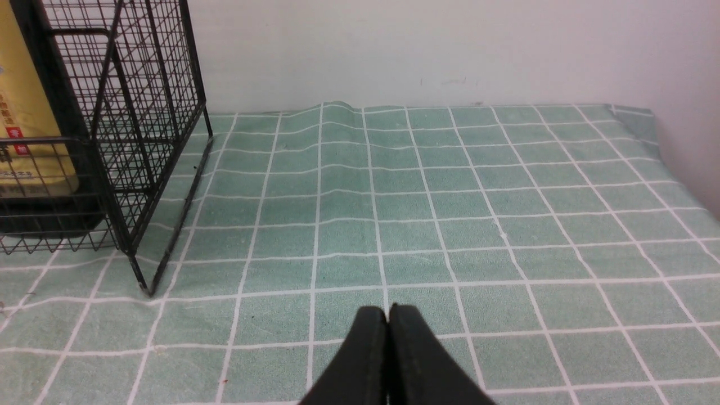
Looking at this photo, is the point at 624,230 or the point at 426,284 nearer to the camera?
the point at 426,284

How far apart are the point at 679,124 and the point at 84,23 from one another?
2.214 feet

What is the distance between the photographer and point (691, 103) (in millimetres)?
601

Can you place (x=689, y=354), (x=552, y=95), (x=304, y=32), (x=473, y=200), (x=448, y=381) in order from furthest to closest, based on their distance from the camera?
(x=552, y=95) > (x=304, y=32) > (x=473, y=200) > (x=689, y=354) > (x=448, y=381)

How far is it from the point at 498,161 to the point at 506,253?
0.140 m

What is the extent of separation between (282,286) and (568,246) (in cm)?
21.5

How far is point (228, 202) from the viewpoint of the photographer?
0.439m

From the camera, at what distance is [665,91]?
1.941 feet

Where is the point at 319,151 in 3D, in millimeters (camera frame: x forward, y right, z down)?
(501, -51, -60)

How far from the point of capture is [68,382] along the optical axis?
0.291 m

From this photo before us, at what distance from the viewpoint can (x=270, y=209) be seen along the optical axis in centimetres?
42.9

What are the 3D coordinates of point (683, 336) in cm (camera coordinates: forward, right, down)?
(31.6, 19.3, 7.7)

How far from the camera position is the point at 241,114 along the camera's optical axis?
22.83 inches

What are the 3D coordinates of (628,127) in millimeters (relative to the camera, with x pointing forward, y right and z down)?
(575, 289, -95)

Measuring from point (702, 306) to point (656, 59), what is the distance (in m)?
0.343

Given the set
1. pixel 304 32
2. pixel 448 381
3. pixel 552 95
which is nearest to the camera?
pixel 448 381

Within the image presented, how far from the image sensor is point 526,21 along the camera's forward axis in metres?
0.541

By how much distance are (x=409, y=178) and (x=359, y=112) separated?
14.5cm

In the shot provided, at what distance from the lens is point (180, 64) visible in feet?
1.587

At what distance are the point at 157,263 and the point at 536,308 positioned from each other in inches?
10.52

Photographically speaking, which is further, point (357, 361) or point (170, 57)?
point (170, 57)

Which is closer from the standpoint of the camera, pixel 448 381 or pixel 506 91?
pixel 448 381

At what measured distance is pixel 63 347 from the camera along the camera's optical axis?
0.311 m
